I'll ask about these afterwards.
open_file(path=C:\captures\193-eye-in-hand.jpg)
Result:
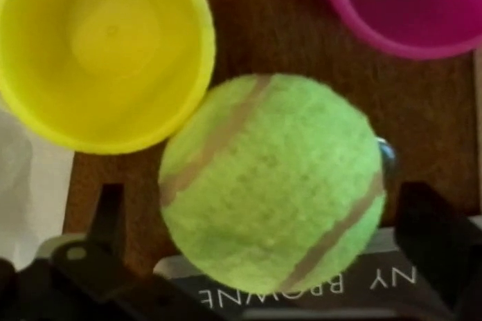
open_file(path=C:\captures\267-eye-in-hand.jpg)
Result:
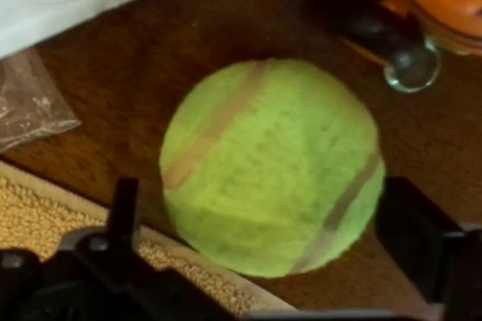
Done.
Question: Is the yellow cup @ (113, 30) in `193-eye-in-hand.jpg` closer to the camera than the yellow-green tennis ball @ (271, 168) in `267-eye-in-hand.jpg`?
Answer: No

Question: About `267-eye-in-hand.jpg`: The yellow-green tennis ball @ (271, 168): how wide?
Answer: Roughly 64 millimeters

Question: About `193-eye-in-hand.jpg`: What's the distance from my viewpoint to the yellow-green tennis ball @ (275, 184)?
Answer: Roughly 120 millimeters

